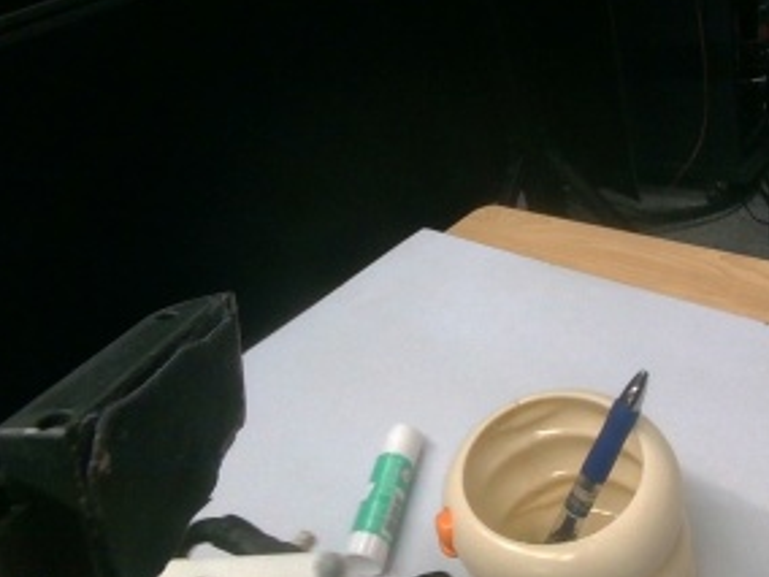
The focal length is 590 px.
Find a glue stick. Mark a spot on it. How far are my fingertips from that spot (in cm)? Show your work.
Where the fingertips would meet: at (500, 320), depth ≈ 11.2 cm
Glue stick: at (393, 475), depth ≈ 37.2 cm
Forward = object depth − fingertip depth = 37.2 − 11.2 = 26.0 cm
Right of the fingertips ≈ -4.7 cm
Down from the fingertips ≈ 11.3 cm
Distance = √(forward² + right² + down²) = √(26.0² + (-4.7)² + 11.3²) = 28.7 cm
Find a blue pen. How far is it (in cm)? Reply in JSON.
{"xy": [629, 404], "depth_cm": 25.0}
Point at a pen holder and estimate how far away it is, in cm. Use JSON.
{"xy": [624, 567], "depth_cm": 21.5}
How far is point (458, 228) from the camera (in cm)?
71.7
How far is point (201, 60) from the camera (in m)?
1.065
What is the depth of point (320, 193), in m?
1.269
